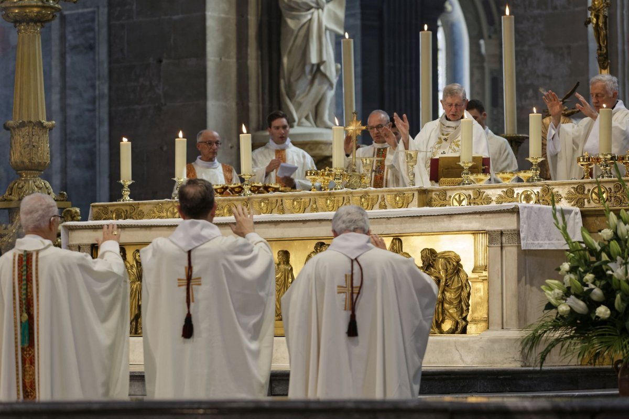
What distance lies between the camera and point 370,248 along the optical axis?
1045cm

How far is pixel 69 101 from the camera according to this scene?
26.1 m

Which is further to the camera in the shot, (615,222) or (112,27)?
(112,27)

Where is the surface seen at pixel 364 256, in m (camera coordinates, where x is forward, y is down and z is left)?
(10.45, 0.23, -0.24)

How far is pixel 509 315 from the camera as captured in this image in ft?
41.4

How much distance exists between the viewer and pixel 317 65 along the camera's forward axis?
22776 mm

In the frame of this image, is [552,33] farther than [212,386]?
Yes

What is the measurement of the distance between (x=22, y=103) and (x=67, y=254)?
25.8 feet

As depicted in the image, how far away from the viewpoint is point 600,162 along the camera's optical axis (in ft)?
42.6

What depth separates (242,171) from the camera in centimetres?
1442

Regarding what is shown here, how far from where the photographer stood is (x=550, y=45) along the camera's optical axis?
913 inches

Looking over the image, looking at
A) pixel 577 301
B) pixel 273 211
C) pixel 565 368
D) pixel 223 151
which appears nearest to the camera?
pixel 577 301

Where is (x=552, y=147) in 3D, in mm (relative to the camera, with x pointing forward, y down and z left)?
(14987, -425, -1645)

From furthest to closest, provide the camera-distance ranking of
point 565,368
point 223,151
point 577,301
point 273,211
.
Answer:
point 223,151 → point 273,211 → point 565,368 → point 577,301

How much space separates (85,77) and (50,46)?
0.89 metres

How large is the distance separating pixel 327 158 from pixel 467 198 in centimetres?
902

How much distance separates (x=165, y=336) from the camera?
1065 cm

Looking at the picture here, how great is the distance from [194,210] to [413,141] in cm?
495

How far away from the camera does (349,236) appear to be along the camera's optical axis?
10426 millimetres

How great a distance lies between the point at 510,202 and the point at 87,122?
45.0ft

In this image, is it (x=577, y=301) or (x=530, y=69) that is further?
(x=530, y=69)

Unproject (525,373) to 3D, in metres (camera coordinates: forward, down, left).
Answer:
(12.17, 0.92, -1.18)

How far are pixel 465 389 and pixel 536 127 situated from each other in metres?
1.86
